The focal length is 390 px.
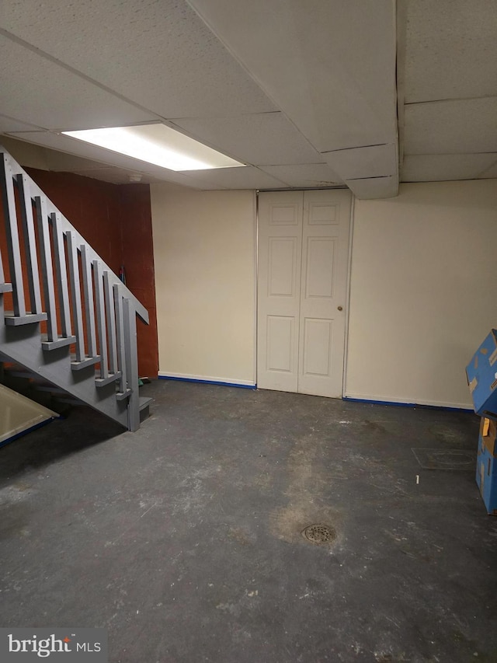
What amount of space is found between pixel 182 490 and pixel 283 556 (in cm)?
87

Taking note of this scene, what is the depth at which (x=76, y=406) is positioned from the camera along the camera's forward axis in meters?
4.11

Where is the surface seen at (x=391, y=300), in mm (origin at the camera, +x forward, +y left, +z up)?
(3979, -1480, 321)

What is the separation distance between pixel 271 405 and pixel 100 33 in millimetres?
3537

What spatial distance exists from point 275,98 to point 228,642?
2.18 meters

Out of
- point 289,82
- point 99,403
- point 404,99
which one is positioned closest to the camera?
point 289,82

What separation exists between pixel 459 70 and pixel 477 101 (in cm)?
35

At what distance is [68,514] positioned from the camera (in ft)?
7.85

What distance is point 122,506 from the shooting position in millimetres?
2475

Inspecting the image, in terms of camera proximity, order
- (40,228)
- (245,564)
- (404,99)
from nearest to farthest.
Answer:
(404,99), (245,564), (40,228)

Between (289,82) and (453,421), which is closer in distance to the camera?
(289,82)

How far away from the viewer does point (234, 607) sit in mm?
1773

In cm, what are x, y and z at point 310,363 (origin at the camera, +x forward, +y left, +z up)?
(438, -70, -36)

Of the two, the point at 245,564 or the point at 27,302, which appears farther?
the point at 27,302

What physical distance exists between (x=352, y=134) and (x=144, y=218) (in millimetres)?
3383

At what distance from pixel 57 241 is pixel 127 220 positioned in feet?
7.49

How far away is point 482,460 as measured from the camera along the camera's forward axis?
2582 millimetres

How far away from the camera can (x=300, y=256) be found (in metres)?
4.19

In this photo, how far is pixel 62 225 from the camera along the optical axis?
8.48 ft

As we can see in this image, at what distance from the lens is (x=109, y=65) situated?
1.28 m

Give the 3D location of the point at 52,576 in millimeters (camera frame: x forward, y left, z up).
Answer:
(1938, 987, -1231)

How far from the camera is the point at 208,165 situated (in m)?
3.05
